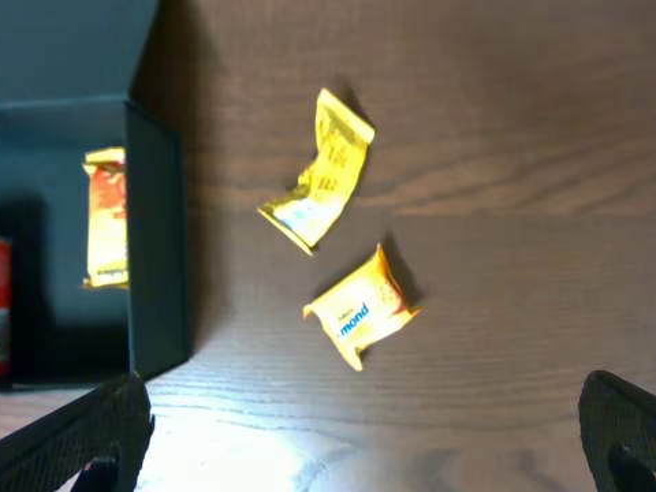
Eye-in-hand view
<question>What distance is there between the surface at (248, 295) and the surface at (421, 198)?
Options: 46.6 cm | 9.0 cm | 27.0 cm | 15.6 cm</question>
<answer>15.6 cm</answer>
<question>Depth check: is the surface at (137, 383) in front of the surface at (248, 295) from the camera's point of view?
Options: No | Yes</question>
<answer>Yes</answer>
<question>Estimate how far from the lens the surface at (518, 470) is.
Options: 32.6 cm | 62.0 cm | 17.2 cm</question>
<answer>32.6 cm</answer>
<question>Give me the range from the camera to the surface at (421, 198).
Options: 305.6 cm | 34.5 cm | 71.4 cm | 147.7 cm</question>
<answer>34.5 cm</answer>
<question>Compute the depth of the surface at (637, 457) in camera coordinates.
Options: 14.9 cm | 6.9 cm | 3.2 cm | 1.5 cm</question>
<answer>6.9 cm</answer>
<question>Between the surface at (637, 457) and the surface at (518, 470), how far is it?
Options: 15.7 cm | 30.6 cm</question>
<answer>30.6 cm</answer>
